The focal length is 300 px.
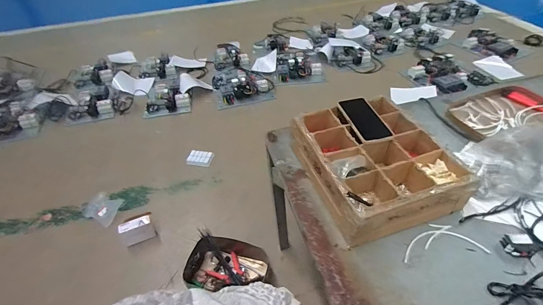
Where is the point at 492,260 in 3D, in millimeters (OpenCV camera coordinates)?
(434, 212, 586)

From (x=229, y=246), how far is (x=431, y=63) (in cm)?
208.1

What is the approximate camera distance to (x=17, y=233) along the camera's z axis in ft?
4.477

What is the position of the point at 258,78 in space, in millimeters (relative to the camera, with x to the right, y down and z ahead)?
(-101, -580, 2322)

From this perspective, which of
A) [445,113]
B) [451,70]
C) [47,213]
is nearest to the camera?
[445,113]

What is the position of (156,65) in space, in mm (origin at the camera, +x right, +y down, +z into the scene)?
(-921, -698, 2395)

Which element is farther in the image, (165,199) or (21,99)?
(21,99)

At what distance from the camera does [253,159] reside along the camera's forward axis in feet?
5.135

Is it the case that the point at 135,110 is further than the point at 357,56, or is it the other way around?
the point at 357,56

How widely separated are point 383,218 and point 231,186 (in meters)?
1.051

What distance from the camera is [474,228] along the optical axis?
2.114 ft

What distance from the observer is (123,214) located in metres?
1.393

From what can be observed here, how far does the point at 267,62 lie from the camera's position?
247.0cm

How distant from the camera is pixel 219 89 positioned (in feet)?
7.282

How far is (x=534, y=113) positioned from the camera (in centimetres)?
90.9

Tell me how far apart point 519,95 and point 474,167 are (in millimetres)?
460

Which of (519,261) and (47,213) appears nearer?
(519,261)

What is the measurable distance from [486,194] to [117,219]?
1412 mm

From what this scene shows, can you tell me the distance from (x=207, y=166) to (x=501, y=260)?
1368 millimetres

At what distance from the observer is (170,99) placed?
2.033 metres

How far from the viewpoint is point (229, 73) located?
7.596 feet

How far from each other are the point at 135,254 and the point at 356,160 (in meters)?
1.122

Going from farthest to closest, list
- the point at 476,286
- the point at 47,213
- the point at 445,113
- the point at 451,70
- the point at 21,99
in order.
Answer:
1. the point at 451,70
2. the point at 21,99
3. the point at 47,213
4. the point at 445,113
5. the point at 476,286
